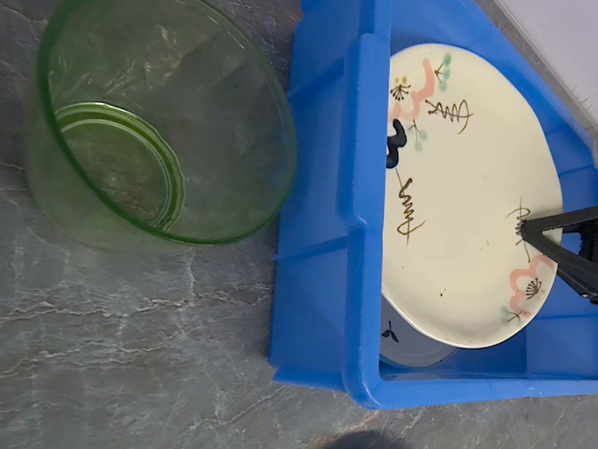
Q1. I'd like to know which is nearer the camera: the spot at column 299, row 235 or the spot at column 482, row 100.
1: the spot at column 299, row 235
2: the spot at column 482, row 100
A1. 1

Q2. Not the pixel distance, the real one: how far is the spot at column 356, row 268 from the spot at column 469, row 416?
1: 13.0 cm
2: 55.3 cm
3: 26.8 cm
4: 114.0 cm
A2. 3

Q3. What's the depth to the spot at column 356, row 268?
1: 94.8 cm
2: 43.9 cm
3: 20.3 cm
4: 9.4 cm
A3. 3

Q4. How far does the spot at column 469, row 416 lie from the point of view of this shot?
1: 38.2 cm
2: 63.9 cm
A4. 1

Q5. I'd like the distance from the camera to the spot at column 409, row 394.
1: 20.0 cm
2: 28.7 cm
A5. 1

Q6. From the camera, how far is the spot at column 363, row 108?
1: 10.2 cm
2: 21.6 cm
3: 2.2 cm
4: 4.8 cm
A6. 2

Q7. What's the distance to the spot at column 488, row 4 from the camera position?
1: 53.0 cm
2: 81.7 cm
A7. 1

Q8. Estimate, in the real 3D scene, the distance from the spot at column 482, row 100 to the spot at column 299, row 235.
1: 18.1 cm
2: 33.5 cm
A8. 1

